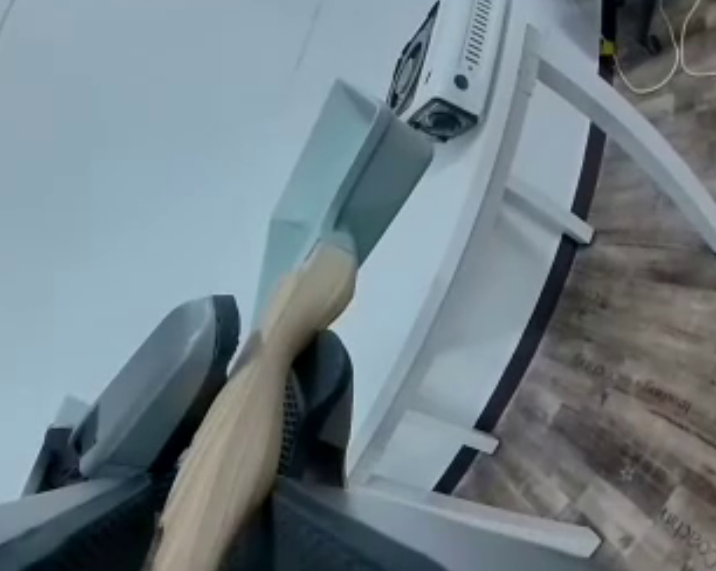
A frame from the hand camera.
Need to know how much deeper the surface at (64, 57) is than the surface at (466, 80). Report lengths in centimetres. Use a full sentence. The surface at (64, 57) is farther from the camera than the surface at (466, 80) by 31.0 cm.
What's the depth of the surface at (396, 22) in this frame? Report lengths in centimetres. Use a full sentence. The range from the camera to the surface at (396, 22) is 105.6 cm.
Kindly provide the distance between the surface at (64, 57) and the surface at (466, 80). Report lengths in centimetres. Use a full sentence. In the real scene, the surface at (64, 57) and the surface at (466, 80) are separated by 121.6 cm, point to point.
Depth to the surface at (422, 373), please. Report lengths in centimetres. Use a full sentence. The estimated depth of the surface at (422, 373) from the camera is 52.1 cm.
So how far away from us is the surface at (162, 54) in this picture? Report lengths in centimetres. Use a full sentence. The estimated depth of the surface at (162, 54) from the camera is 88.3 cm.
Let me know the depth of the surface at (490, 347). Report lengths in centimetres. Use a full sentence. From the look of it, the surface at (490, 347) is 127.7 cm from the camera.
Roughly how far is the surface at (490, 347) from the surface at (216, 141) in the actual scene? Report lengths in centimetres. Use a full sentence. As the crow flies, the surface at (490, 347) to the surface at (216, 141) is 111.0 cm.
